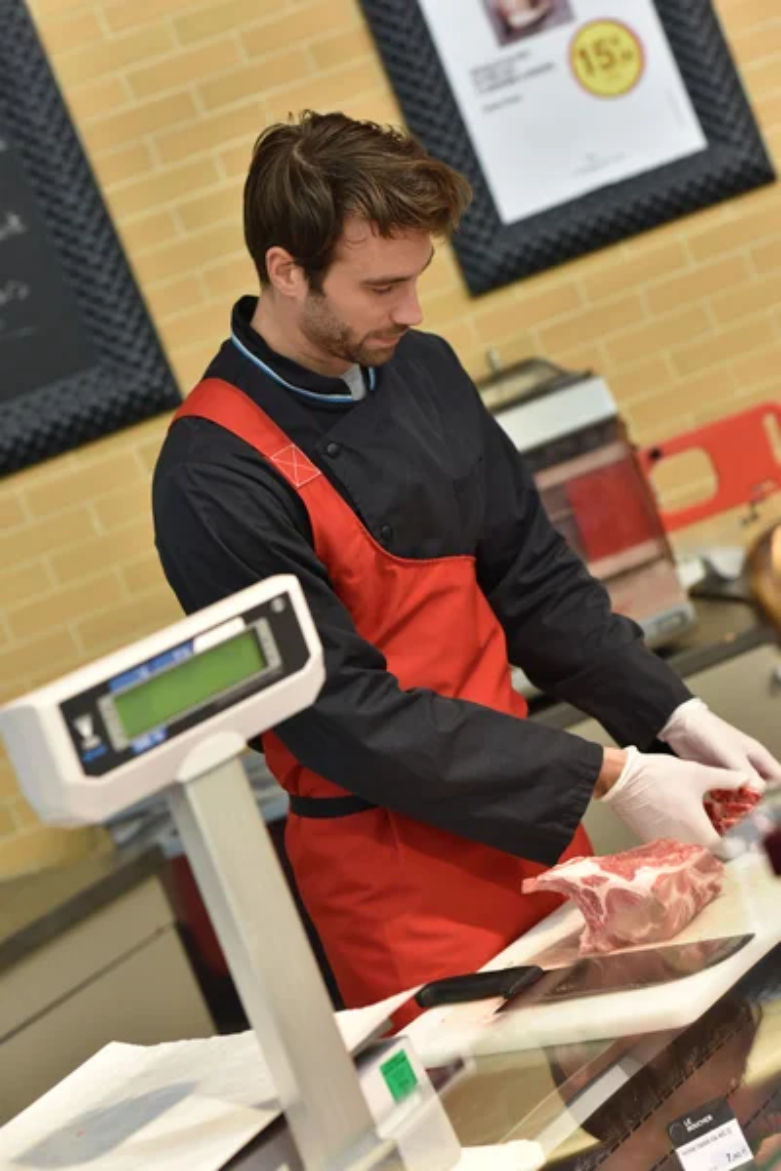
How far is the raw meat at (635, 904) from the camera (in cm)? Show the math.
Edge pixels: (524, 893), (714, 854)
Real span ≈ 18.3 cm
Apparent span = √((714 - 524)² + (893 - 854)²) = 194 px
Focal length ≈ 2990 px
Depth = focal length · real span / apparent span = 2990 · 18.3 / 194 = 282.0 cm
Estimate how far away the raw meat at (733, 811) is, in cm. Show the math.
Edge pixels: (715, 828), (760, 793)
Real span ≈ 6.1 cm
Apparent span = √((760 - 715)² + (828 - 793)²) = 57 px
Depth = focal length · real span / apparent span = 2990 · 6.1 / 57 = 320.0 cm
